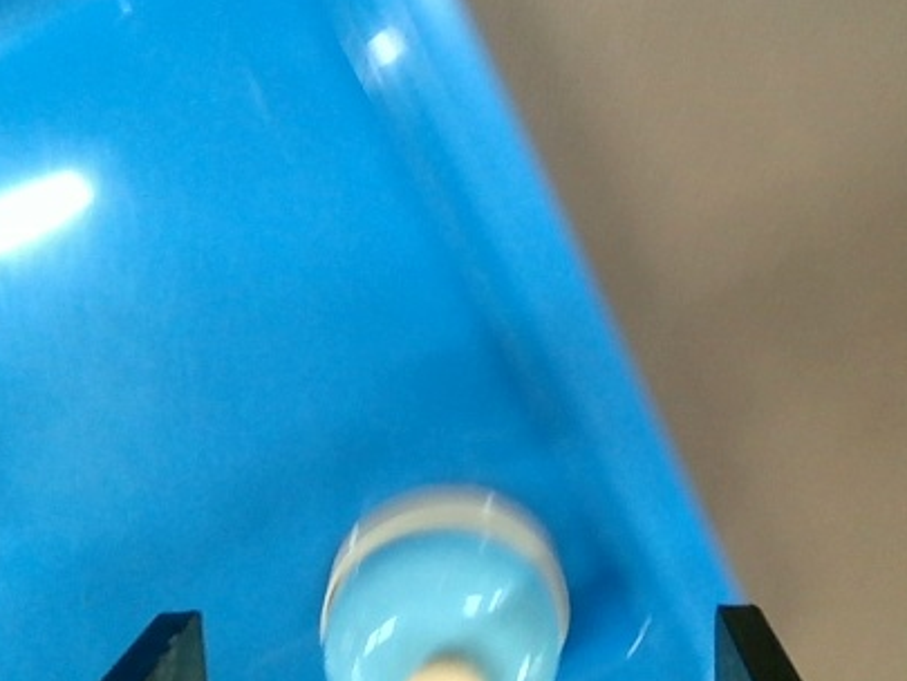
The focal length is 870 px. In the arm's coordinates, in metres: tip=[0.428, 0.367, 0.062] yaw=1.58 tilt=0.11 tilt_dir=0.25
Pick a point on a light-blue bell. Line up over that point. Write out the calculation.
Light-blue bell: at (449, 619)
Where the gripper would land: (466, 505)
Offset right in the picture ≈ -0.004 m
Offset up in the picture ≈ -0.018 m
Picture right, in the arm's axes = (cos(yaw), sin(yaw)) = (cos(1.58), sin(1.58)) = (-0.009, 1.000)
Picture up, in the arm's axes = (-sin(yaw), cos(yaw)) = (-1.000, -0.009)
Move = offset right * picture right + offset up * picture up = -0.004 * (-0.009, 1.000) + (-0.018) * (-1.000, -0.009) = (0.018, -0.004) m
Target = tip + move = (0.428, 0.367) + (0.018, -0.004) = (0.446, 0.363) m
Distance to move = sqrt(0.018^2 + (-0.004)^2) = 0.018 m
Lined up already (within 0.02 m)? 0.018 < 0.02, so yes
